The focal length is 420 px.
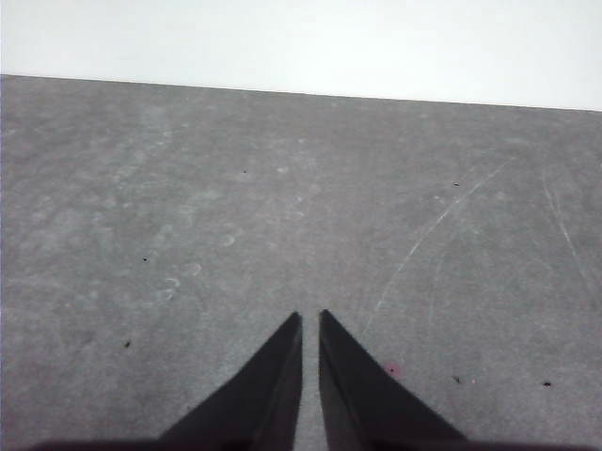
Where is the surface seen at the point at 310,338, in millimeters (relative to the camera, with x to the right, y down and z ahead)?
(1, 73, 269)

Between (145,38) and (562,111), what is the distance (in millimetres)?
667

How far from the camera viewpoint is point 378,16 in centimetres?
61.5

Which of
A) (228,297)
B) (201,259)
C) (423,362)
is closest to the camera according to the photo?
(423,362)

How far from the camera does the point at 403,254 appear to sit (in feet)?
1.143

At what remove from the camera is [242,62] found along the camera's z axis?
0.662 metres

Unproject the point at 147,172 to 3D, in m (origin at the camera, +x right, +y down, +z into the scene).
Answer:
(-0.169, -0.054, 0.445)

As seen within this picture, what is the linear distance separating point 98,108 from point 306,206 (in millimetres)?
377

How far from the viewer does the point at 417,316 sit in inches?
11.41

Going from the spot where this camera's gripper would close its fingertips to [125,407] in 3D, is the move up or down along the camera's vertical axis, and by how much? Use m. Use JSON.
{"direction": "down", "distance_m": 0.067}

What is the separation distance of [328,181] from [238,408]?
383 mm

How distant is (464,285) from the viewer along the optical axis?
320 millimetres

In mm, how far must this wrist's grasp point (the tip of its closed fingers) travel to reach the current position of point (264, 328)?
159

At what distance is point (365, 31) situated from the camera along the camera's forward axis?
62.6 centimetres

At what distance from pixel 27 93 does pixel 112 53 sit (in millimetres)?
138

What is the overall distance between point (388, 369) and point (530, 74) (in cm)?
57.9

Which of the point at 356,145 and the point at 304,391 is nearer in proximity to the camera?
the point at 304,391

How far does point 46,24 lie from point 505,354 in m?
0.757

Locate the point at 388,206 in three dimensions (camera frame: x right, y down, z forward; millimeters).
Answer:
(77, -17, 412)

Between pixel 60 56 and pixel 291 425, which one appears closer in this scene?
pixel 291 425

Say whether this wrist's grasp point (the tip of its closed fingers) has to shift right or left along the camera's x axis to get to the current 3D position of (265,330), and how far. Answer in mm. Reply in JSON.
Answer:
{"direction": "left", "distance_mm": 29}

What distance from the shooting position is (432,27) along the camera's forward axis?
618 millimetres

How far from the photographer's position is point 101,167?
17.64 inches

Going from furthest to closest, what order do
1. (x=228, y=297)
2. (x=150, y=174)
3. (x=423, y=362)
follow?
1. (x=150, y=174)
2. (x=228, y=297)
3. (x=423, y=362)

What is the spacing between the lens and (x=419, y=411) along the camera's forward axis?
0.073 meters

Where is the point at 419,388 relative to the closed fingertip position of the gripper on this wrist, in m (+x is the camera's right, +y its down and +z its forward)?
(0.062, 0.064, 0.119)

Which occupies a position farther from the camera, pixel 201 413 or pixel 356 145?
pixel 356 145
